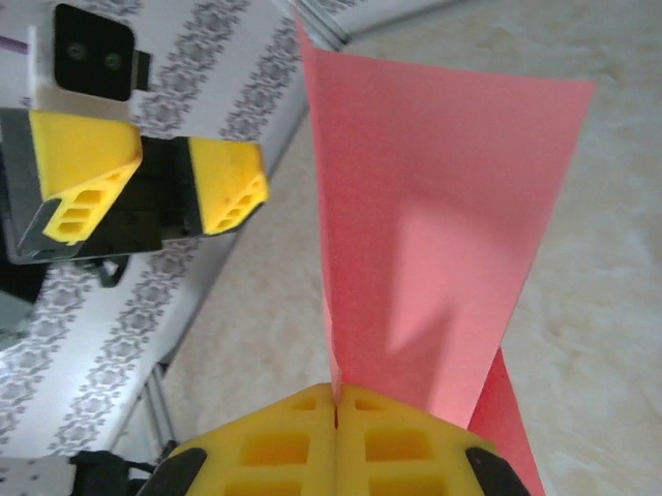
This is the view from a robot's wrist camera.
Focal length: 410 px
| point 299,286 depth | 53.5 centimeters. |
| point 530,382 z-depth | 27.9 centimeters. |
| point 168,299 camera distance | 77.3 centimeters. |
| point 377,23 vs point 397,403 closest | Point 397,403. |
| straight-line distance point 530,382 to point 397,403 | 24.3 centimeters. |
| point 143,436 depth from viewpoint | 69.7 centimeters. |
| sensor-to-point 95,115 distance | 21.9 centimeters. |
